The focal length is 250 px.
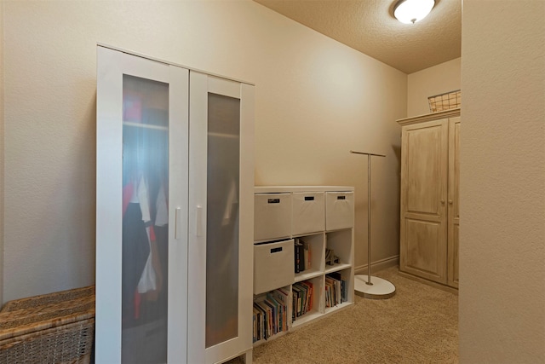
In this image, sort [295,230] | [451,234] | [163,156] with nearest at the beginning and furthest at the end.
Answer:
1. [163,156]
2. [295,230]
3. [451,234]

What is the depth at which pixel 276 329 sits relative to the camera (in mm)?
1941

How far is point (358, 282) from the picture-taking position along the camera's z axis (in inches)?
113

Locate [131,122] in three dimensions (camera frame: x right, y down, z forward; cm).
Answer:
(-71, -30, 126)

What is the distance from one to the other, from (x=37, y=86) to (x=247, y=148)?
4.13 feet

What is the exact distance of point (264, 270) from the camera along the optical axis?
6.11 ft

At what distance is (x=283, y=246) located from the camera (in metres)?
1.97

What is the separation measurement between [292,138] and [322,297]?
59.6 inches

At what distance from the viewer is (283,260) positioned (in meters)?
1.96

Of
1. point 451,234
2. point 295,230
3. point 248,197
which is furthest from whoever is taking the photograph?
point 451,234

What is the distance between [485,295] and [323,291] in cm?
167

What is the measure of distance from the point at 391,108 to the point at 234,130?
278 cm

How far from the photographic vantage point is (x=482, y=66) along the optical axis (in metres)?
0.74

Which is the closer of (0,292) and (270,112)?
(0,292)

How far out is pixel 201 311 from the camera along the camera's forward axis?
143 centimetres

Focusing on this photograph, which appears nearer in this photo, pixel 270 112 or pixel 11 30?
pixel 11 30

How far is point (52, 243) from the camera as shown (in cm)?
151

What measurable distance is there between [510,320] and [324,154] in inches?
87.9

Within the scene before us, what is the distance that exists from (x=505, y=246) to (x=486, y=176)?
0.20m

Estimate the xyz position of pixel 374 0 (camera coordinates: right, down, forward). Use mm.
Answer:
(884, -1576, 2186)

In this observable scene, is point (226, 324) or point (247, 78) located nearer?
point (226, 324)

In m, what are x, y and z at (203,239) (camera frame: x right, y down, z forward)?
(-0.40, 0.33, 1.44)

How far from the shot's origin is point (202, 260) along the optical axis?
144 centimetres
